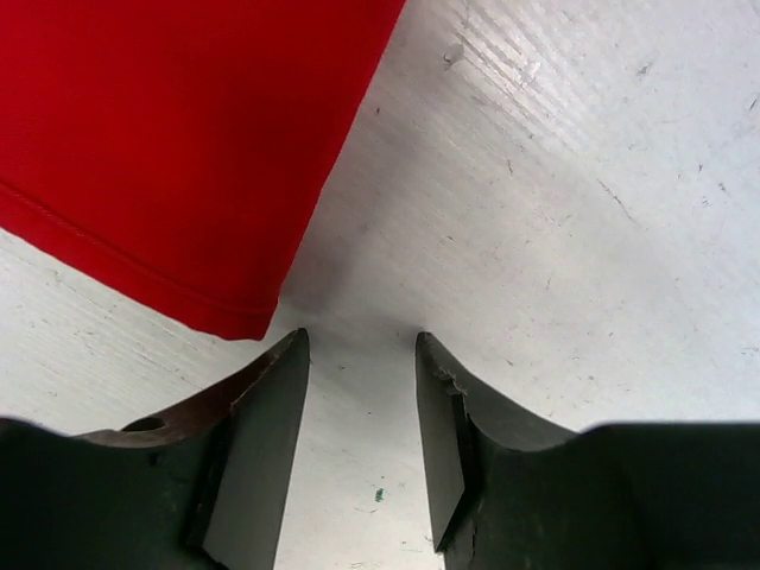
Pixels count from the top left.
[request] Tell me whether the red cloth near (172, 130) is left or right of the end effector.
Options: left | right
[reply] left
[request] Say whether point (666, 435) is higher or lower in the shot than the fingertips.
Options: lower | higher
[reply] lower
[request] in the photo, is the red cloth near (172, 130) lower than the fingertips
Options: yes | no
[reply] no
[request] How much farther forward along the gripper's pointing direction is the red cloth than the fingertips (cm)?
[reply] 1.2 cm
